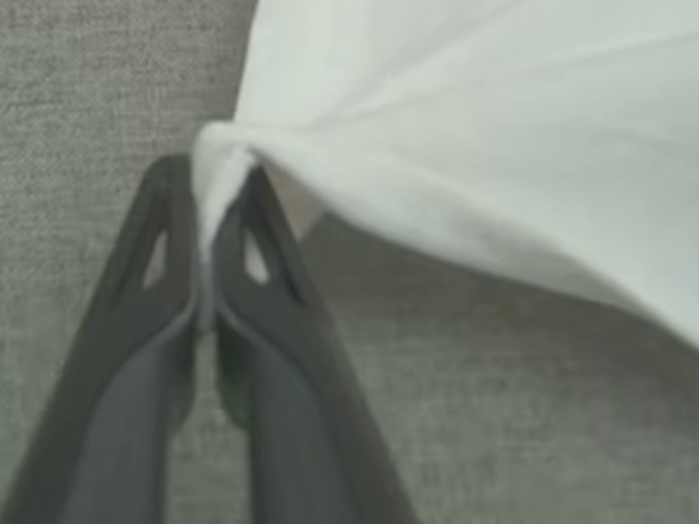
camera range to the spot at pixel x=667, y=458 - 0.143 meters
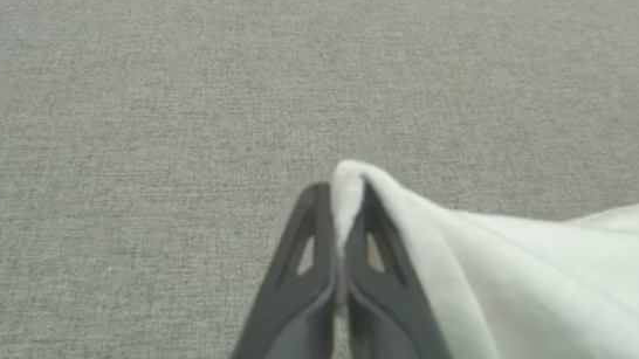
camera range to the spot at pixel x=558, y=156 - 0.230 meters
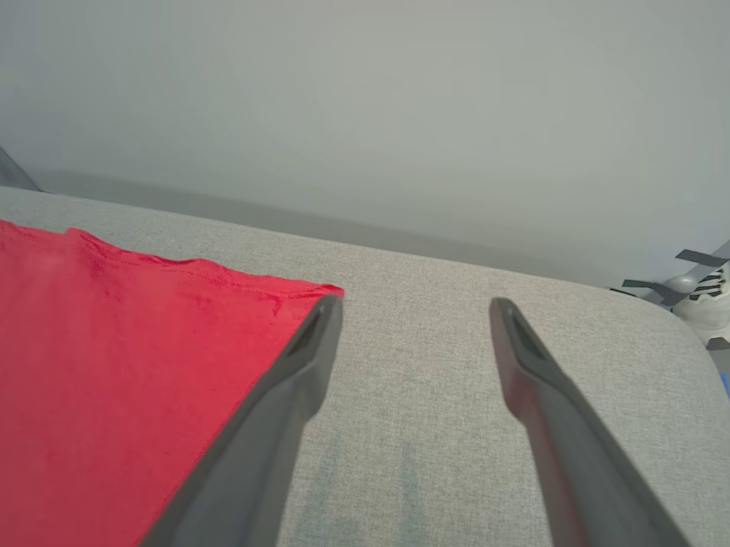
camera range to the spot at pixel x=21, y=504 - 0.234 meters
